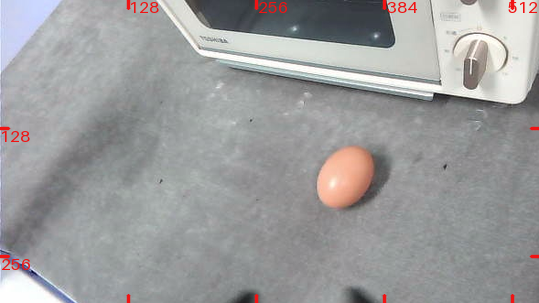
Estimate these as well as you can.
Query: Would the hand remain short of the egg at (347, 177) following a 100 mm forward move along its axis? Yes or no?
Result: yes
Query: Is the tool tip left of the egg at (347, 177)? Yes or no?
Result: yes
